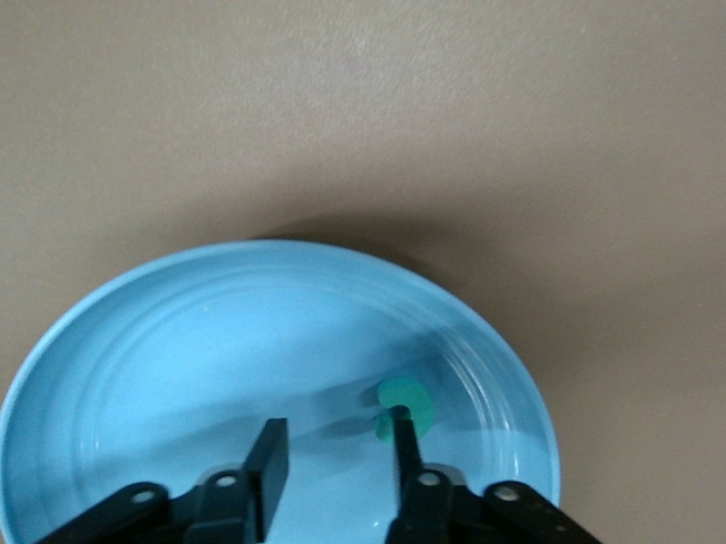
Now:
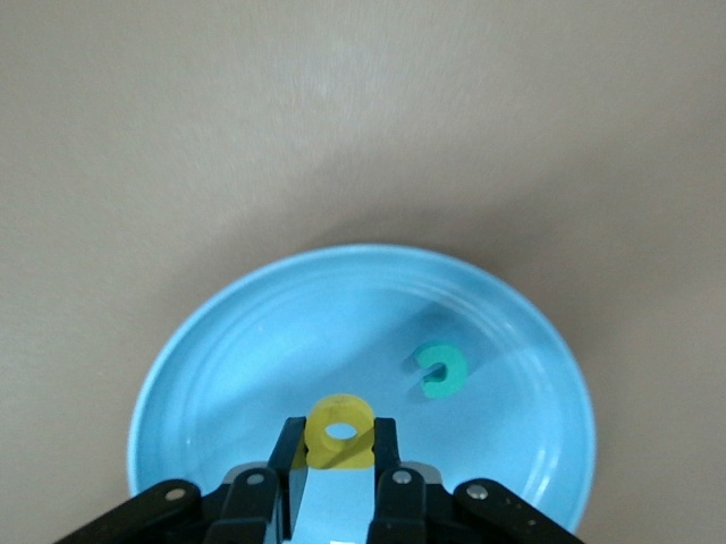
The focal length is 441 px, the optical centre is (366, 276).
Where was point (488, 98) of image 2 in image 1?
[550, 114]
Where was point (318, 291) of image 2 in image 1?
[284, 286]
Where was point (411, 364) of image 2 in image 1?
[370, 397]
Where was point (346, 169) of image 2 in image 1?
[358, 150]
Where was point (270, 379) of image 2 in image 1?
[201, 370]
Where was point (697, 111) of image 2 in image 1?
out of view
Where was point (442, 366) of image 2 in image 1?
[406, 409]
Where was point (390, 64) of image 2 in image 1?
[447, 37]
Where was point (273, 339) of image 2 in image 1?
[217, 326]
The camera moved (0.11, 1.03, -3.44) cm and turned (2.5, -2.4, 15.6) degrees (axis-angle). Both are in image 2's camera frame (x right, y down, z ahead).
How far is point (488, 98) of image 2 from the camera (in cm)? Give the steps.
In image 1: (550, 114)
Lens distortion: small
With the camera's turn undone = (550, 114) rotated by (-2.5, 2.4, -15.6) degrees = (520, 87)
Parallax in x = 520 − 488 = 32 px
Pixels from centre = 520 − 366 = 154 px
Depth = (focal length × move right − pixels from centre × move ahead) ÷ parallax = (441 × 0.11 − 154 × (-3.44)) ÷ 32 = (48.51 − (-529.76)) ÷ 32 = 578.27 ÷ 32 = 18.1 cm
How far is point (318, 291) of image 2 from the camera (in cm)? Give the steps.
In image 1: (284, 286)
Lens distortion: small
With the camera's turn undone = (284, 286) rotated by (-2.5, 2.4, -15.6) degrees = (311, 324)
Parallax in y = 324 − 291 = 33 px
Pixels from centre = 324 − 276 = 48 px
Depth = (focal length × move down − pixels from centre × move ahead) ÷ parallax = (441 × 1.03 − 48 × (-3.44)) ÷ 33 = (454.23 − (-165.12)) ÷ 33 = 619.35 ÷ 33 = 18.8 cm
